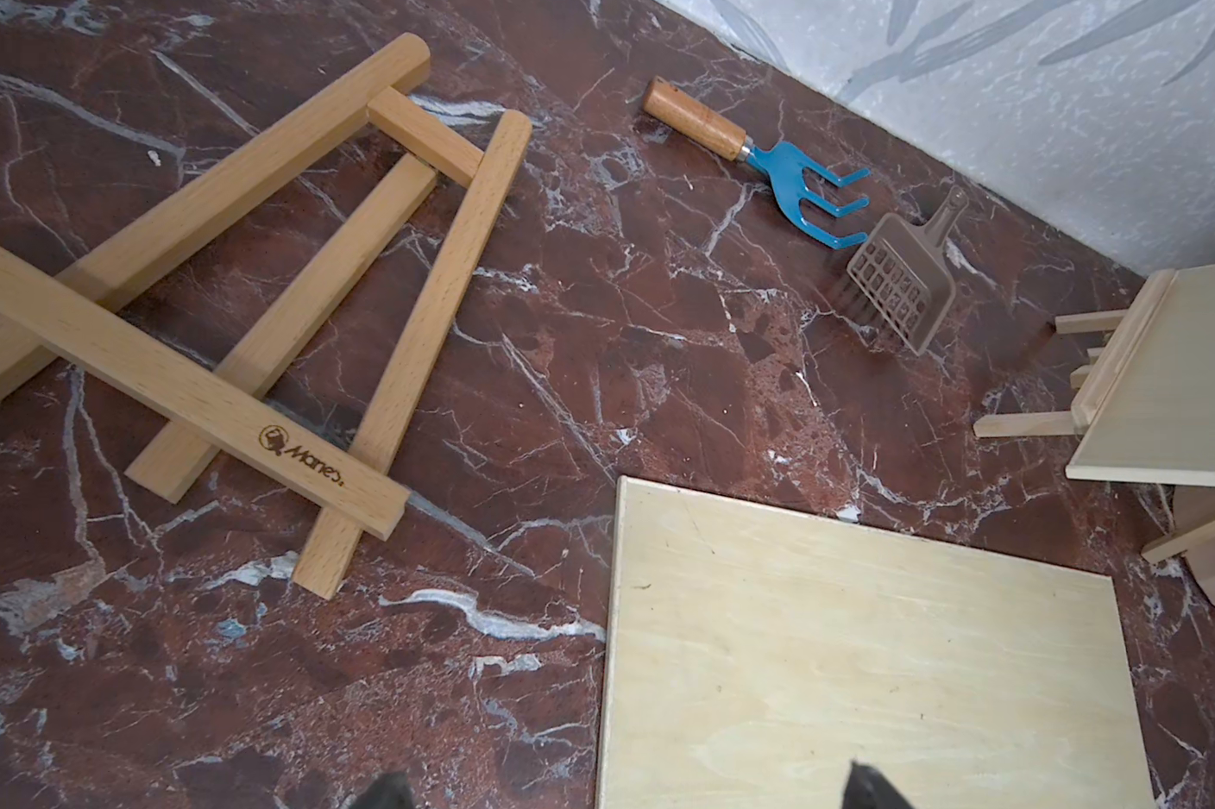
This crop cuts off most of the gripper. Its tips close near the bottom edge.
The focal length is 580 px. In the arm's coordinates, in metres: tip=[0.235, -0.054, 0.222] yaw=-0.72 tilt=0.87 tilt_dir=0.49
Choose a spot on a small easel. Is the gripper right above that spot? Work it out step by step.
Small easel: at (51, 313)
Where the gripper would land: (455, 723)
Offset right in the image ~ -0.170 m
Offset up in the image ~ 0.144 m
Image right, in the arm's axes = (cos(yaw), sin(yaw)) = (cos(-0.72), sin(-0.72)) = (0.752, -0.659)
Image up, in the arm's axes = (-sin(yaw), cos(yaw)) = (0.659, 0.752)
Move = offset right * image right + offset up * image up = -0.170 * (0.752, -0.659) + 0.144 * (0.659, 0.752) = (-0.033, 0.220) m
Target = tip + move = (0.235, -0.054) + (-0.033, 0.220) = (0.202, 0.166) m
Distance to move = sqrt((-0.033)**2 + 0.220**2) = 0.222 m
Lined up (within 0.02 m)? 0.222 >= 0.02, so no
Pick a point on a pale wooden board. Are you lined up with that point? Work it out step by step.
Pale wooden board: at (815, 643)
Where the gripper would land: (455, 723)
Offset right in the image ~ 0.213 m
Offset up in the image ~ 0.039 m
Image right, in the arm's axes = (cos(yaw), sin(yaw)) = (cos(-0.72), sin(-0.72)) = (0.752, -0.659)
Image up, in the arm's axes = (-sin(yaw), cos(yaw)) = (0.659, 0.752)
Move = offset right * image right + offset up * image up = 0.213 * (0.752, -0.659) + 0.039 * (0.659, 0.752) = (0.186, -0.111) m
Target = tip + move = (0.235, -0.054) + (0.186, -0.111) = (0.421, -0.165) m
Distance to move = sqrt(0.186**2 + (-0.111)**2) = 0.217 m
Lined up (within 0.02 m)? 0.217 >= 0.02, so no
